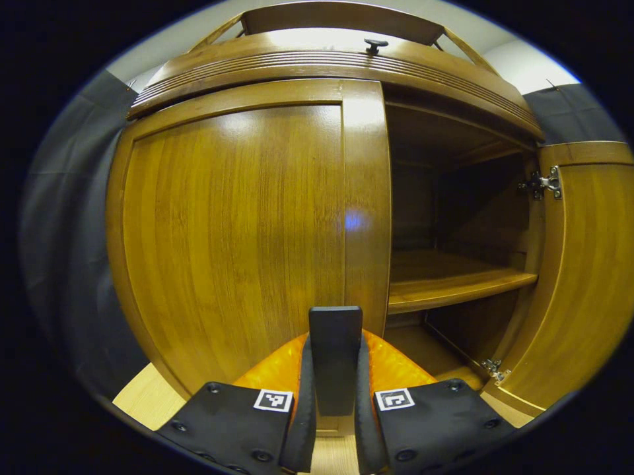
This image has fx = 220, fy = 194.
### Camera distance of the inner shelf seen at <457, 284>? Answer in m. Number only.
0.222

### How far is point <220, 121> from me, looking through this camera? Answer in m. Number only.
0.137

### Depth to point <404, 305>, please. Answer in m. Number only.
0.189

